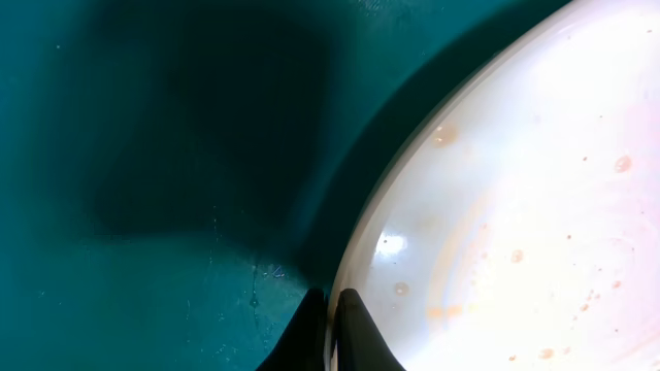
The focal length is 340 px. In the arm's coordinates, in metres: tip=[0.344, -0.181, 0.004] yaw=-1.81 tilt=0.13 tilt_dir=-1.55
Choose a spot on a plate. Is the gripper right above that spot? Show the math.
Plate: at (516, 206)
Where the gripper would land: (324, 285)
Gap right in the picture ≈ 0.060 m
Gap up in the picture ≈ 0.022 m
Picture right, in the arm's axes = (cos(yaw), sin(yaw)) = (cos(-1.81), sin(-1.81)) = (-0.237, -0.972)
Picture up, in the arm's axes = (-sin(yaw), cos(yaw)) = (0.972, -0.237)
Move = gap right · picture right + gap up · picture up = 0.060 · (-0.237, -0.972) + 0.022 · (0.972, -0.237) = (0.007, -0.064) m
New position = tip + move = (0.344, -0.181) + (0.007, -0.064) = (0.351, -0.245) m
Length of the move = √(0.007² + (-0.064)²) = 0.064 m
Lined up (within 0.02 m)? 0.064 ≥ 0.02, so no
